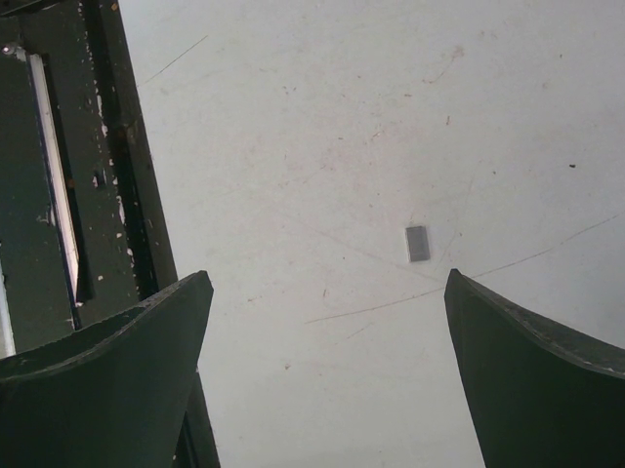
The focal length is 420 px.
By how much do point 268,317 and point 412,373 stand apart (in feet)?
0.386

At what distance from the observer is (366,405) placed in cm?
31.2

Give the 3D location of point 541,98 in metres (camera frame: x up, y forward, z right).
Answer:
(0.103, 0.310, 0.174)

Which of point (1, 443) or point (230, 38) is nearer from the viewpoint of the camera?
point (1, 443)

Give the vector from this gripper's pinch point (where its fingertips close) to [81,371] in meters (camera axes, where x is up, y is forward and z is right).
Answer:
(-0.007, -0.076, -0.045)

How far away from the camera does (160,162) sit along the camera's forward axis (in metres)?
0.362

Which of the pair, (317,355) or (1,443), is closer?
(1,443)

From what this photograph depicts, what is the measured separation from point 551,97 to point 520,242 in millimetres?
114

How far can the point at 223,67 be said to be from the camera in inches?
14.22

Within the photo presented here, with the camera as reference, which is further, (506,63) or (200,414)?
(200,414)

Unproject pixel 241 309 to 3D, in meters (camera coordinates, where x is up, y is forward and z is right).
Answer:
(-0.060, 0.337, -0.056)

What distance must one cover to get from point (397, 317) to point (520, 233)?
11.0 cm

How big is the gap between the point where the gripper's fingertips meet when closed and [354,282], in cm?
17.7

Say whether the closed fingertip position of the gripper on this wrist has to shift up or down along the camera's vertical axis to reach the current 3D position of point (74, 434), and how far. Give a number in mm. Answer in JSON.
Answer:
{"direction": "down", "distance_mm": 17}

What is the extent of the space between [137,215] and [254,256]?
11.3cm

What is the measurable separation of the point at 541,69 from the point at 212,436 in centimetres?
38.4

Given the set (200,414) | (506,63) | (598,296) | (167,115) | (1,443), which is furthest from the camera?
(167,115)

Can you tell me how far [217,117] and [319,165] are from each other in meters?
0.098

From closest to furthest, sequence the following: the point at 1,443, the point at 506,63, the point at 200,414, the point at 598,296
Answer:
the point at 1,443, the point at 598,296, the point at 506,63, the point at 200,414

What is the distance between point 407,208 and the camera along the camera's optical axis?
0.321 meters

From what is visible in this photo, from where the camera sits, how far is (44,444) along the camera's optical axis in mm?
65

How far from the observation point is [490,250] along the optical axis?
0.307 meters

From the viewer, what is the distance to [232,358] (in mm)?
334

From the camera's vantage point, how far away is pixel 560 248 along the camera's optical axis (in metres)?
0.298

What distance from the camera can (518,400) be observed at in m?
0.090

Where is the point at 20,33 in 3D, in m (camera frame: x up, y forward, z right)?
(0.185, 0.396, -0.269)

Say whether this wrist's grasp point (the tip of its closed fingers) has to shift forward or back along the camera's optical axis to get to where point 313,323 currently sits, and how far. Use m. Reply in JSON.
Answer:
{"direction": "forward", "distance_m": 0.176}
